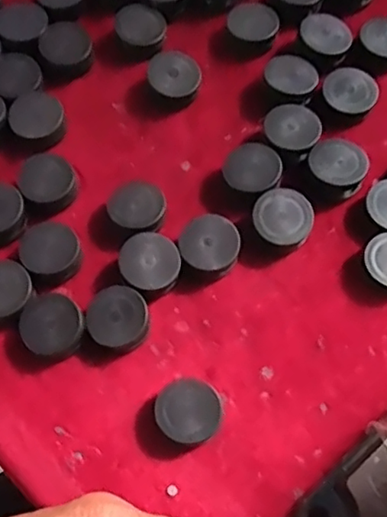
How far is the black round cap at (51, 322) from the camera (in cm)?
31.6
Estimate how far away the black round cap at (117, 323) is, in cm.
31.7
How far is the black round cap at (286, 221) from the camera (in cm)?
33.3
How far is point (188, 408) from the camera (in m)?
0.289
